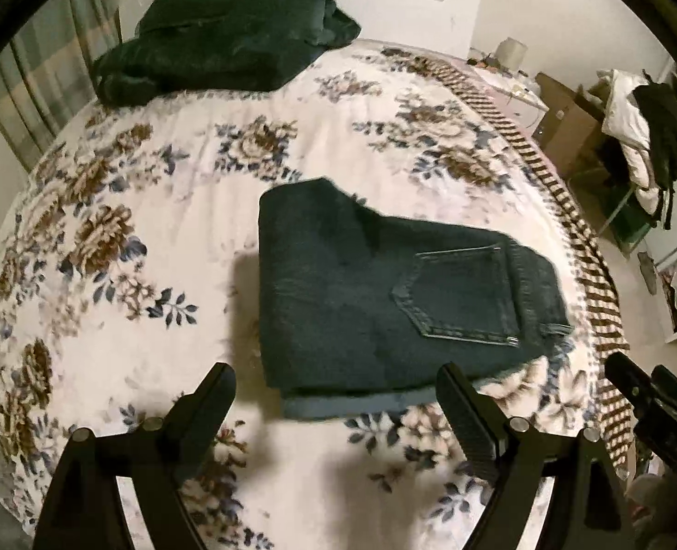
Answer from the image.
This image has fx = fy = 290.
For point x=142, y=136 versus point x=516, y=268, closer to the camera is point x=516, y=268.
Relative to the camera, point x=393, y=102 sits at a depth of 655 millimetres.
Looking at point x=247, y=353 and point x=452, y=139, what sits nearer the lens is point x=247, y=353.
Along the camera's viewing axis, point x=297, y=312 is 218 millimetres out.
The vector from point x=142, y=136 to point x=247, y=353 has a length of 595 millimetres.
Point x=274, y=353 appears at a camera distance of 200 millimetres.
